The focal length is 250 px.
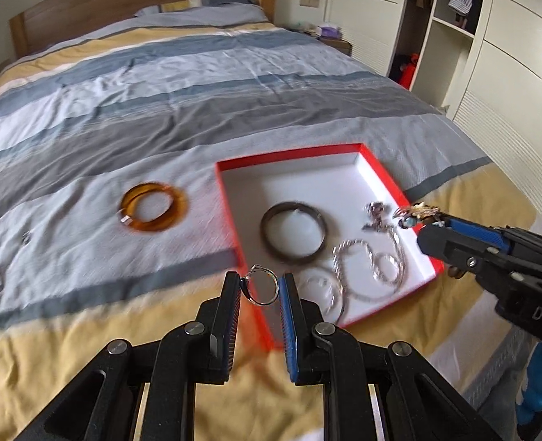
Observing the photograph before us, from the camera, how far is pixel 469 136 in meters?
0.95

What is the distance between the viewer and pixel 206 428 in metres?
0.14

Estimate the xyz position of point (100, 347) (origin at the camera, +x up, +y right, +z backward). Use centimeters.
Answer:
(-11.8, -15.3, -17.0)

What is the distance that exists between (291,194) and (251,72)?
1.482ft

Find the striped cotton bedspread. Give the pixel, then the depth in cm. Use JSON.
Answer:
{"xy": [130, 108], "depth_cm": 43.8}

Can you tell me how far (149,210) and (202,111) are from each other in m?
0.24

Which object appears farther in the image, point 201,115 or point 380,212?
point 201,115

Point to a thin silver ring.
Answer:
(262,290)

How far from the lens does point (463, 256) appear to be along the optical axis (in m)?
0.11

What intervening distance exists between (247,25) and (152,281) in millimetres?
1447

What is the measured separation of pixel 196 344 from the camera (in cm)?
7.3

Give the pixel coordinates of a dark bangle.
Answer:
(292, 237)

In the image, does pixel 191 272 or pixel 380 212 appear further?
pixel 380 212

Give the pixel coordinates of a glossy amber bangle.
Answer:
[154, 207]

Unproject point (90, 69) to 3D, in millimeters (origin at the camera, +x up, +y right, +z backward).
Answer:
(585, -694, -659)

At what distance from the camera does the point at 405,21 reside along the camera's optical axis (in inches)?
40.38

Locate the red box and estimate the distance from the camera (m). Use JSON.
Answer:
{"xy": [290, 154], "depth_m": 0.308}

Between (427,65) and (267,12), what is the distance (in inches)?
44.94

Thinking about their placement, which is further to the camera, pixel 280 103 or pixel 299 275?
pixel 280 103

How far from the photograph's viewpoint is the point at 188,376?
0.06m

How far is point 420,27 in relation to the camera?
106.0 centimetres

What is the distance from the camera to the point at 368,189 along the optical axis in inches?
13.03
